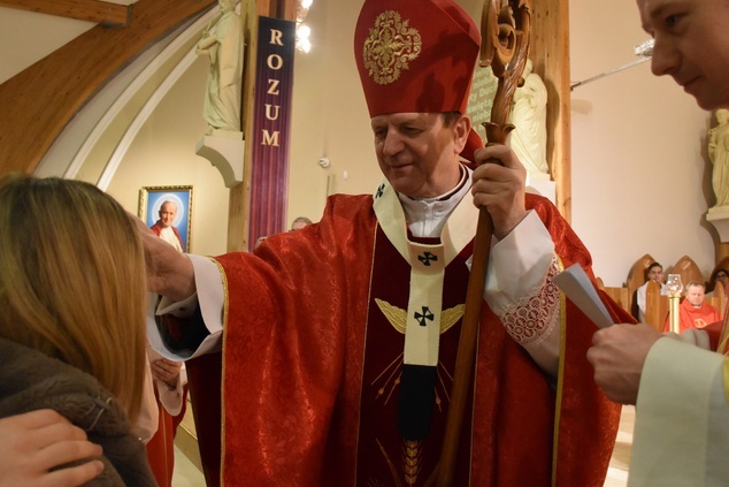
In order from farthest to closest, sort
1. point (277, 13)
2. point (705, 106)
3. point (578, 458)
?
point (277, 13) > point (578, 458) > point (705, 106)

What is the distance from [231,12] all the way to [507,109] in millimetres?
5651

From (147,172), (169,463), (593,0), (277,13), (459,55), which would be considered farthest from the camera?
(147,172)

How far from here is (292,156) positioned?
9.70 meters

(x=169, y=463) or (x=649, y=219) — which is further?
(x=649, y=219)

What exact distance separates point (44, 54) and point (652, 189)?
29.1ft

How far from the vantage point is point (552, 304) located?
62.7 inches

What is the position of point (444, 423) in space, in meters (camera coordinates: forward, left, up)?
(1.73, -0.20, -0.45)

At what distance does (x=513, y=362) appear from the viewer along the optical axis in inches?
64.6

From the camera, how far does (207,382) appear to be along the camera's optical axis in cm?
168

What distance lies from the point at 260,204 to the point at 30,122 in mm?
5078

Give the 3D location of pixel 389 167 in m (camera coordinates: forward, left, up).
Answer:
(1.86, -0.07, 0.20)

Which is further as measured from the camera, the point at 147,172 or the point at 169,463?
the point at 147,172

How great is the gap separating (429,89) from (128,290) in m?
1.08

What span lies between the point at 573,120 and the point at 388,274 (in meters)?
8.24

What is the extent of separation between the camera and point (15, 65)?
954 cm

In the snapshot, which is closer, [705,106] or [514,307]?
[705,106]

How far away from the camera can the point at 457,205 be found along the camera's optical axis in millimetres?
1866

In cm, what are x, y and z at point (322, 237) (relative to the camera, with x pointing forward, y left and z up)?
(191, 12, 2)

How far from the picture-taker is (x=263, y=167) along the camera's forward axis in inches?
255

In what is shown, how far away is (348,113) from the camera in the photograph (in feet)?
31.9

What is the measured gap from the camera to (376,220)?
1.96 meters

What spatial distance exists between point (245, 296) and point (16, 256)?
723 millimetres
